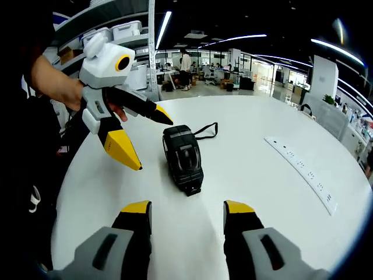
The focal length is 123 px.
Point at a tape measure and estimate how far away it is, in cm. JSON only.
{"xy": [183, 158], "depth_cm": 16.2}
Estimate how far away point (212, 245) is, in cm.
11.7
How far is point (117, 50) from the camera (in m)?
0.106
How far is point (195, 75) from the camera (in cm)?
499.3
